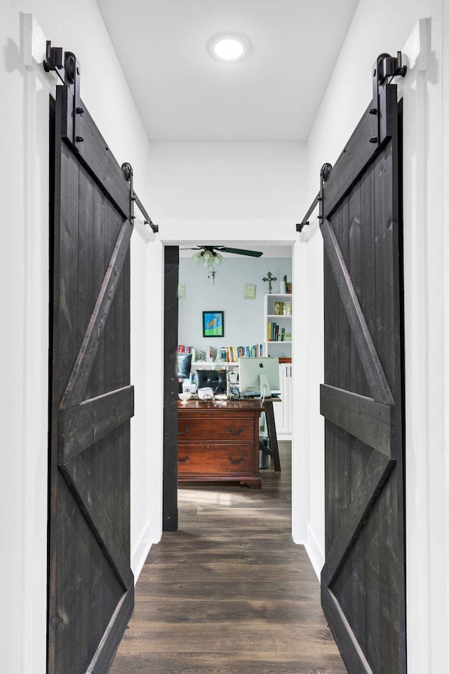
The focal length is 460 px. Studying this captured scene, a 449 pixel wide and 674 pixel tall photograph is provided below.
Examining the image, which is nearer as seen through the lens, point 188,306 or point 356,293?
point 356,293

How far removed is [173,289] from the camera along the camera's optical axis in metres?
3.37

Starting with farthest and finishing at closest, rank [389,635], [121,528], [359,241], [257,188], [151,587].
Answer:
[257,188] → [151,587] → [121,528] → [359,241] → [389,635]

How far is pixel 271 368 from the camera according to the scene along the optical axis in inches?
198

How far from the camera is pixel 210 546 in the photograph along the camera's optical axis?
10.00ft

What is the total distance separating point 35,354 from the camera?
50.4 inches

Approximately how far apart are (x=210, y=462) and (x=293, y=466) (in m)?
1.32

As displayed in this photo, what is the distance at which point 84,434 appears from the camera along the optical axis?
5.08 feet

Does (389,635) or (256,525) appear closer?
(389,635)

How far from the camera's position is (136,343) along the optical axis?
2.77 meters

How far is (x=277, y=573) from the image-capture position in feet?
8.80

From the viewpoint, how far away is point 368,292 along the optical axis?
1653 millimetres

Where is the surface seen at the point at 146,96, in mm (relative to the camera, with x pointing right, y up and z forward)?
(-447, 1390, 2637)

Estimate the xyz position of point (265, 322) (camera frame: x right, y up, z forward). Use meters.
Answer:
(0.62, 0.22, 6.88)

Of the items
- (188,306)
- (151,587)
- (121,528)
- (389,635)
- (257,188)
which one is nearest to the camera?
(389,635)

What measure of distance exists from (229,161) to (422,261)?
88.4 inches

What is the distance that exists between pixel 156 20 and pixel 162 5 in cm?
10

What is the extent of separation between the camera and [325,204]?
89.5 inches

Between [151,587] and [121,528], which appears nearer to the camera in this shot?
[121,528]

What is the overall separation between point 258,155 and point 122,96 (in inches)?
44.4

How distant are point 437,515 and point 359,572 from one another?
73 cm

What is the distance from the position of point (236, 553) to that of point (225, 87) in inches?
111

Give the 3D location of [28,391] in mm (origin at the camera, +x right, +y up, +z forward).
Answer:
(-530, -149, 1235)
